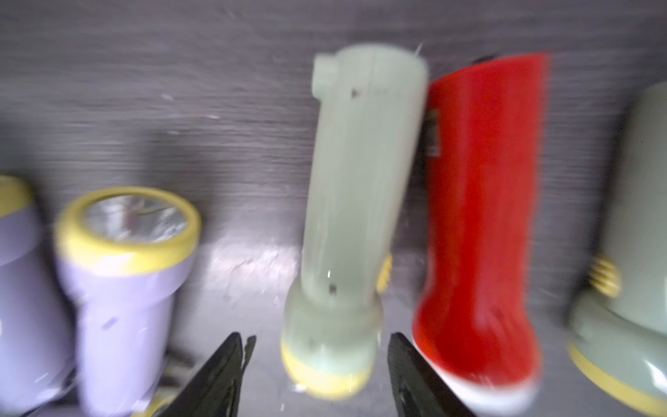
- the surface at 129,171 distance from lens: 122 millimetres.
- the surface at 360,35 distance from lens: 97 millimetres.
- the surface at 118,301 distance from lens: 96 millimetres.
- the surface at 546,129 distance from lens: 102 millimetres.
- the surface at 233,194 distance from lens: 122 millimetres.
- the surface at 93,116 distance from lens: 114 millimetres.
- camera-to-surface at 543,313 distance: 130 millimetres.
